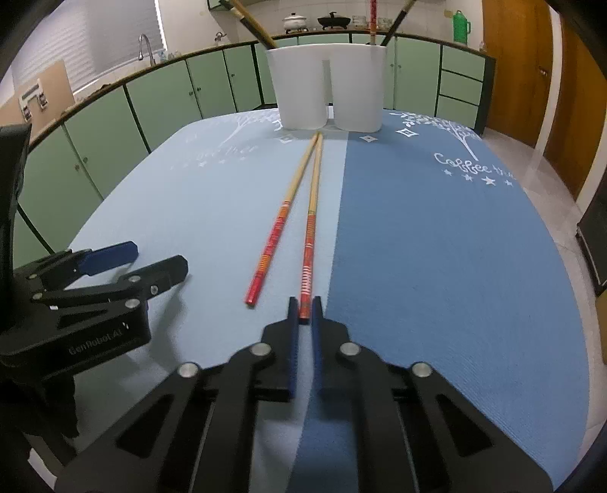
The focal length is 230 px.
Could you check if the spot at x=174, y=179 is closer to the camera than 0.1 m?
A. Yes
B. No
B
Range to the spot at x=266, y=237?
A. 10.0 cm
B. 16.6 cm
B
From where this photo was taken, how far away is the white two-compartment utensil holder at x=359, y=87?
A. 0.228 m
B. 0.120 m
A
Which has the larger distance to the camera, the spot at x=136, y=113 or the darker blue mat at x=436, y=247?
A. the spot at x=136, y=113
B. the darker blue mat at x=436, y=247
A
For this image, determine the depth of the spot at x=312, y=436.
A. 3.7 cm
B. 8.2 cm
B
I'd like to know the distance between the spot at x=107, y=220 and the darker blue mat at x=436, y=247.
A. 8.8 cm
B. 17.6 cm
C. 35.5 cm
C
